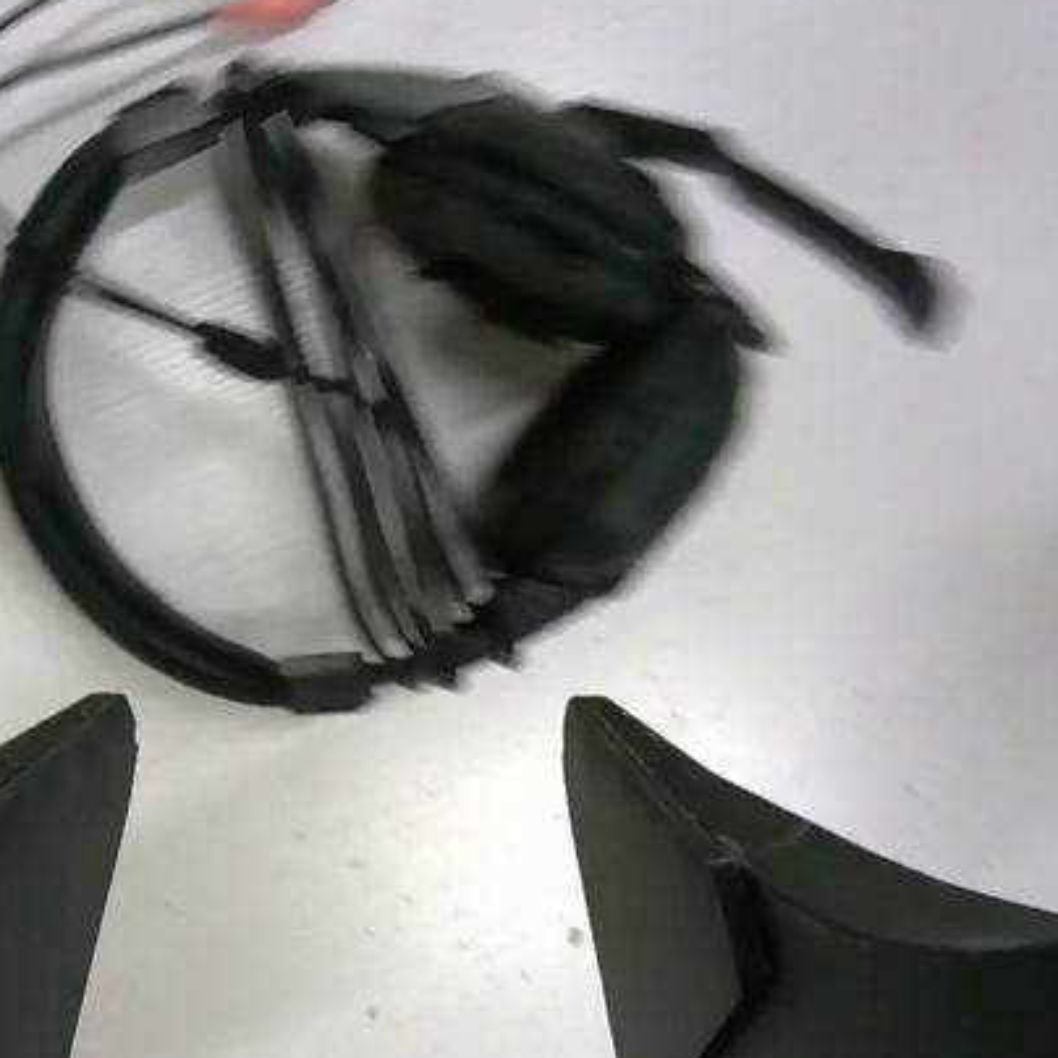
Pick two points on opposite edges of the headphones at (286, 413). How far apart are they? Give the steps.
Real size ~ 21.1 cm
Edge pixels: (69, 590), (654, 117)
Size in the image = sqrt((654 - 69)**2 + (590 - 117)**2) = 752 px
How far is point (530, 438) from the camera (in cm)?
27.8
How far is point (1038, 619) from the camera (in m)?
0.373
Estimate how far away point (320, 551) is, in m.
0.315
